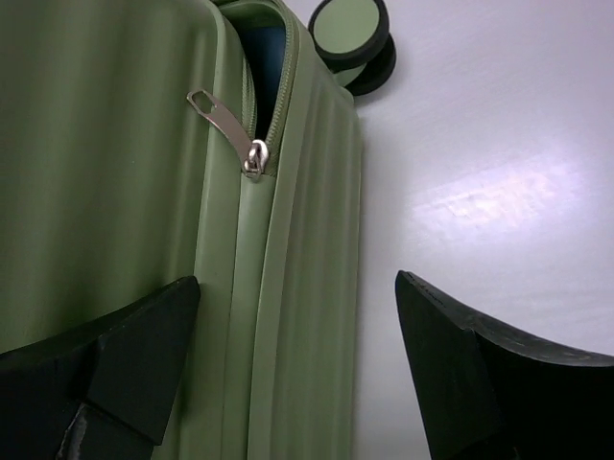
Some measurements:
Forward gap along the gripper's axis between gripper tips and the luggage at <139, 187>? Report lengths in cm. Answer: Approximately 1.6 cm.
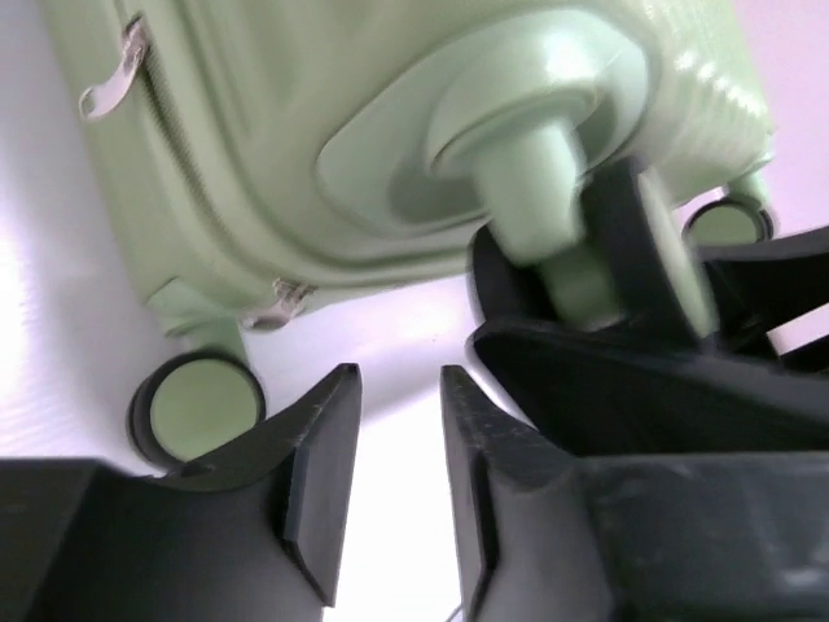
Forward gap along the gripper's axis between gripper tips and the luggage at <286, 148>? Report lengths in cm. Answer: Approximately 4.6 cm.
